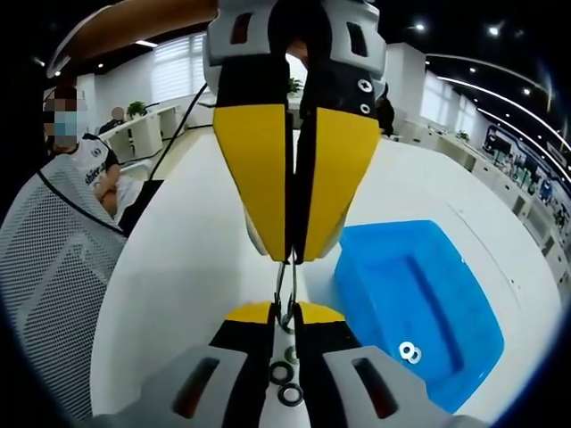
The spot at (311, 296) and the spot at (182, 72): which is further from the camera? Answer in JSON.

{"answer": "spot at (182, 72)"}

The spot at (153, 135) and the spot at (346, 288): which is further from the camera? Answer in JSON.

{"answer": "spot at (153, 135)"}

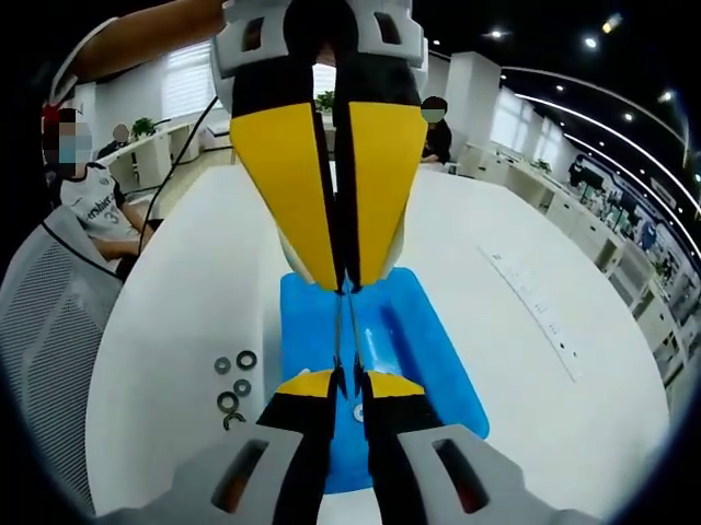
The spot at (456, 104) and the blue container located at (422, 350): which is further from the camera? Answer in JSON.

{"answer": "spot at (456, 104)"}

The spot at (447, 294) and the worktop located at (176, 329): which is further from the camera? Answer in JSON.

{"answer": "spot at (447, 294)"}

